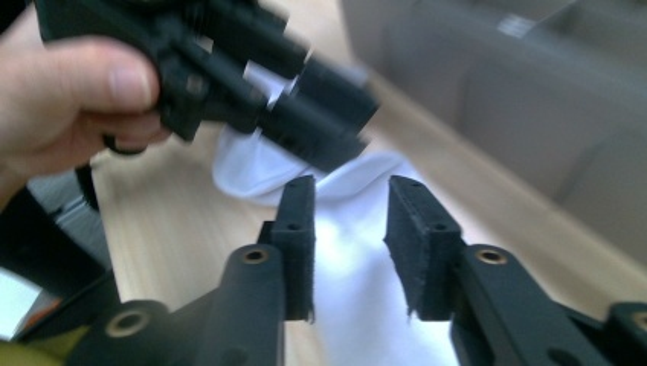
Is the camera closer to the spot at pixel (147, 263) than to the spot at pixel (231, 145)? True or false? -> True.
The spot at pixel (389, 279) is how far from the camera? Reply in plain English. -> The depth is 0.152 meters.
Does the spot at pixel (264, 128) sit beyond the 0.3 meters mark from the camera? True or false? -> False.
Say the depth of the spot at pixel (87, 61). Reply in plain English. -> Roughly 0.109 meters.
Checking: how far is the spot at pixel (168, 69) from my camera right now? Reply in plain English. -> Looks like 0.114 meters.
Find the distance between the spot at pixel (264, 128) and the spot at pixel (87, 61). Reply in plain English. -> Just about 0.063 meters.
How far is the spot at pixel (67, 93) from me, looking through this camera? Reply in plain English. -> The depth is 0.114 meters.
